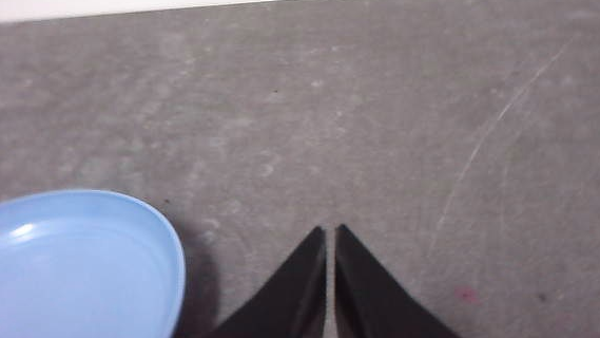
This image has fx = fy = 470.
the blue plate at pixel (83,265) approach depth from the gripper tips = 13.4 centimetres
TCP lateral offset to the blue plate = Left by 14.7 centimetres
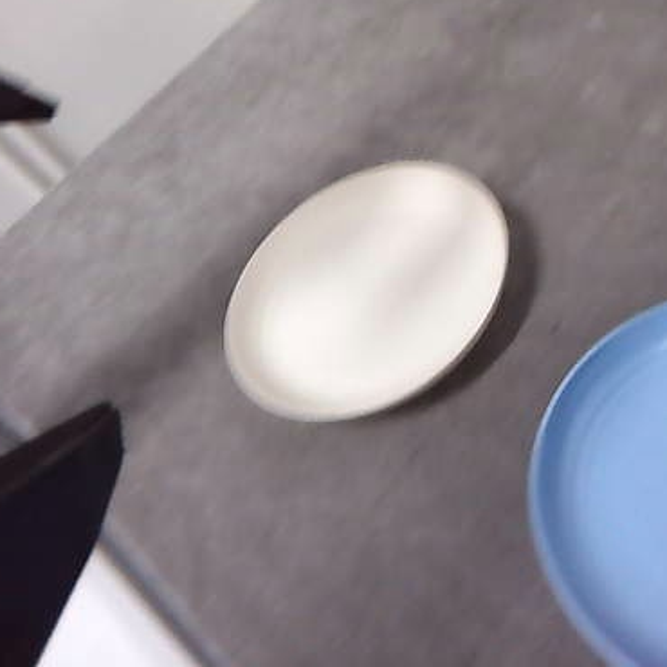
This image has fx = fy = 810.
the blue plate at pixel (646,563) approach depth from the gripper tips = 18.4 centimetres
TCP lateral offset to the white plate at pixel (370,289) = Left by 3.2 centimetres
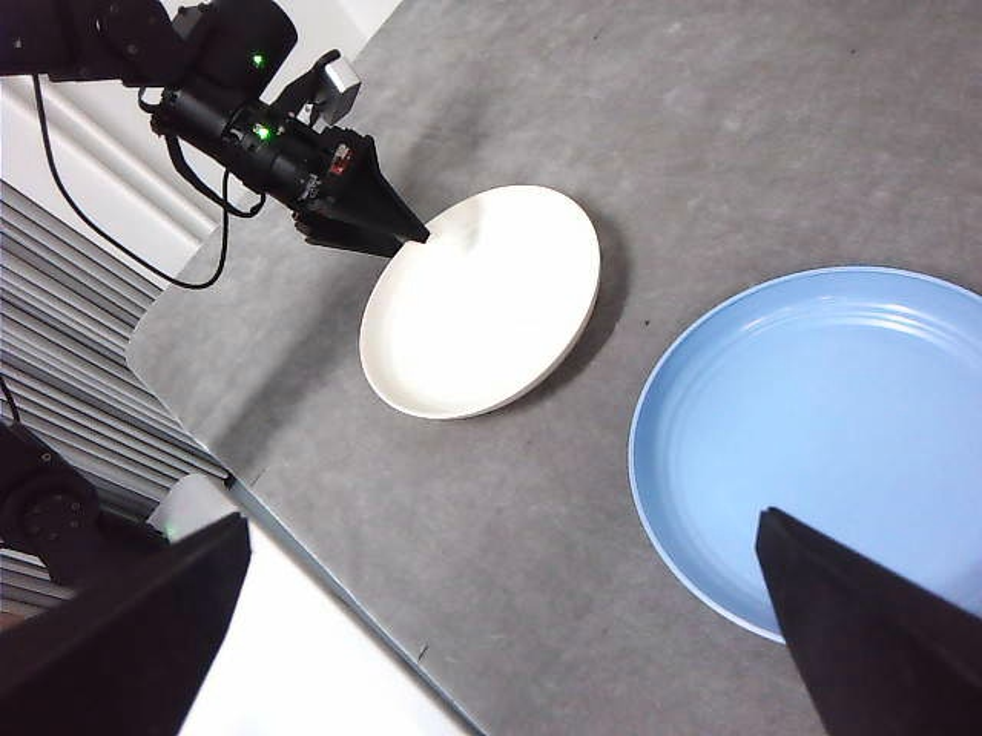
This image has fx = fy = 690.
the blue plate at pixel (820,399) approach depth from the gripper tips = 22.9 centimetres
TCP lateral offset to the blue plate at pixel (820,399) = Right by 16.6 centimetres
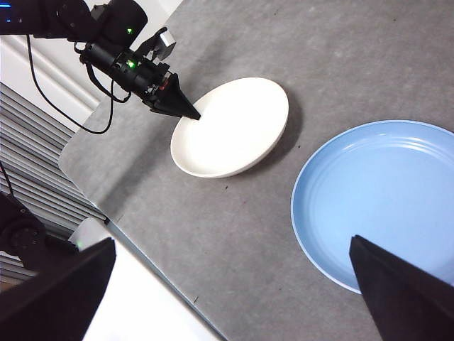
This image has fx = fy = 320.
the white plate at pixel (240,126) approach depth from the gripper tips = 39.4 centimetres
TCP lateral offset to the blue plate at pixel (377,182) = Right by 16.4 centimetres
